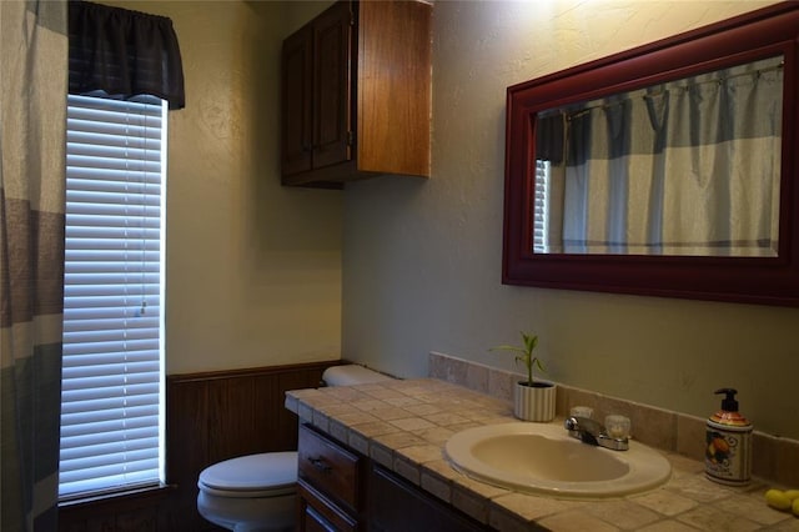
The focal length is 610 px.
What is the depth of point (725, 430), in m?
1.145
